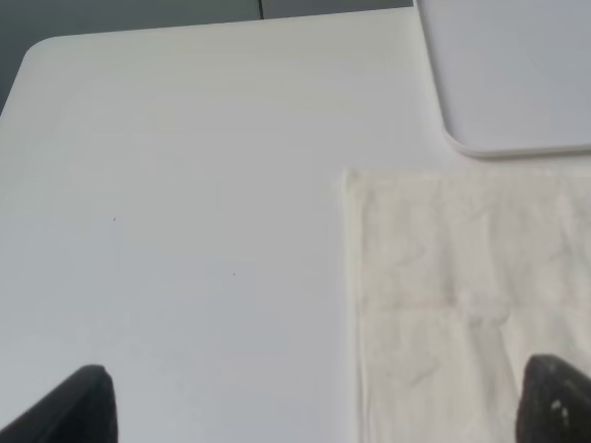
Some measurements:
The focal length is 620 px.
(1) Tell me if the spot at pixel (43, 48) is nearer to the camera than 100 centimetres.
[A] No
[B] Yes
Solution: [B]
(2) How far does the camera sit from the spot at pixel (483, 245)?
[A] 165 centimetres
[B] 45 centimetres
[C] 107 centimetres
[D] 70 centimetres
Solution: [B]
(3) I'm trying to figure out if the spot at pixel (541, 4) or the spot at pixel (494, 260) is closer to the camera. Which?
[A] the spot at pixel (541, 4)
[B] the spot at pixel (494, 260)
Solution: [B]
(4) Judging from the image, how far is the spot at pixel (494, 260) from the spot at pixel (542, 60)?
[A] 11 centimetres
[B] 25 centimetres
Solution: [B]
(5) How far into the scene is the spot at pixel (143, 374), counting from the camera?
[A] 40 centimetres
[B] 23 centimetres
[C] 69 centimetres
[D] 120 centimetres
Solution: [A]
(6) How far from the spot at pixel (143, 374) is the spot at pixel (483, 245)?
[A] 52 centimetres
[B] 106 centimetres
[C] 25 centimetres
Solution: [C]
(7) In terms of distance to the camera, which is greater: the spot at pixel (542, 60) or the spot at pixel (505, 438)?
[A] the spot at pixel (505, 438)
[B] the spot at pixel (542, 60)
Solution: [B]
